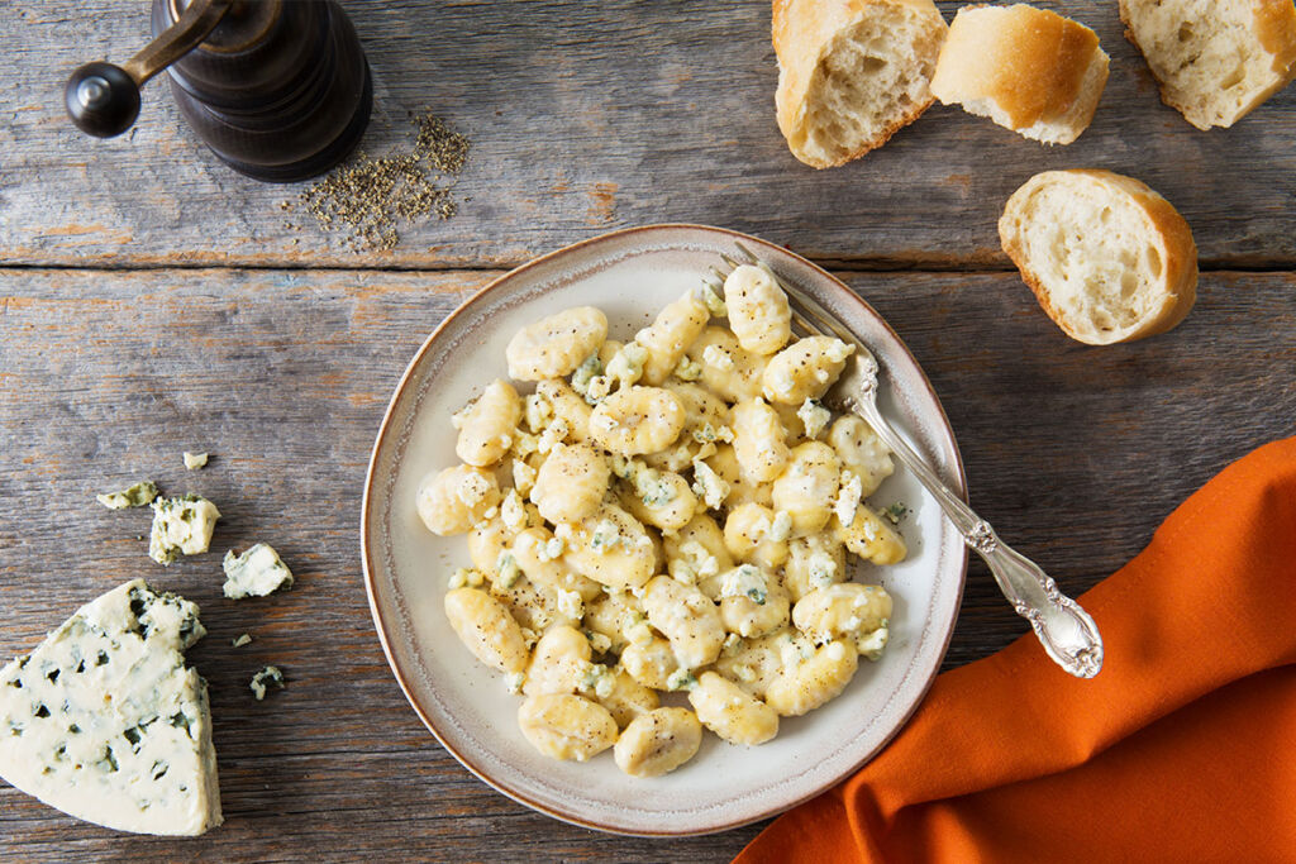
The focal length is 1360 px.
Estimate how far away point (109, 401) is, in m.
0.507
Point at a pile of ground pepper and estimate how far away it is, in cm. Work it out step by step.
Pixel: (390, 187)
Edge pixels: (320, 225), (468, 146)
Apparent size = √((468 − 320)² + (225 − 146)²) = 168 px
Real size ≈ 6.3 cm
Depth = focal length × real size ÷ apparent size = 1360 × 6.3 ÷ 168 = 51.0 cm
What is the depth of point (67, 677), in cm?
48.3
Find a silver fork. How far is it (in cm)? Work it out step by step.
Pixel: (976, 531)
Edge pixels: (739, 244), (1096, 671)
Apparent size = √((1096 − 739)² + (671 − 244)²) = 557 px
Real size ≈ 19.1 cm
Depth = focal length × real size ÷ apparent size = 1360 × 19.1 ÷ 557 = 46.6 cm
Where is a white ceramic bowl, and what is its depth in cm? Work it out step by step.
Pixel: (434, 557)
Edge pixels: (429, 339), (849, 769)
Apparent size = √((849 − 429)² + (769 − 339)²) = 601 px
Real size ≈ 21.1 cm
Depth = focal length × real size ÷ apparent size = 1360 × 21.1 ÷ 601 = 47.7 cm
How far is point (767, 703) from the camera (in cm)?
47.2
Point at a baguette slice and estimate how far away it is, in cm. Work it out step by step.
Pixel: (1100, 256)
Edge pixels: (1013, 196), (1191, 308)
Apparent size = √((1191 − 1013)² + (308 − 196)²) = 210 px
Real size ≈ 7.7 cm
Depth = focal length × real size ÷ apparent size = 1360 × 7.7 ÷ 210 = 49.9 cm
